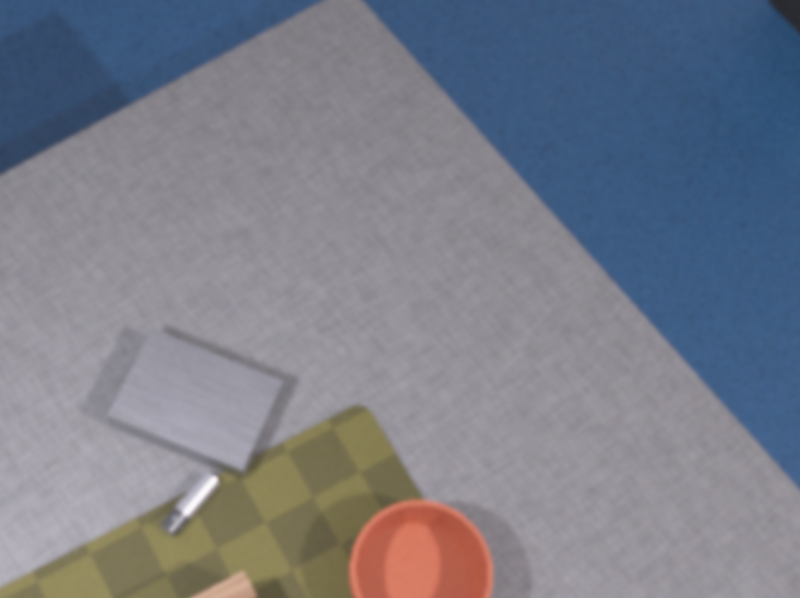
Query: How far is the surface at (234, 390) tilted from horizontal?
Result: 0°
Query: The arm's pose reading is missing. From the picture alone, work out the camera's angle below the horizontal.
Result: 63°
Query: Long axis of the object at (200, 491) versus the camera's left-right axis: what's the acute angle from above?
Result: 54°
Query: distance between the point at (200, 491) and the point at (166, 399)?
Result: 3.6 inches
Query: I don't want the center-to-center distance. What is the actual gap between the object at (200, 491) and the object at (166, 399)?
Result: 0.3 inches
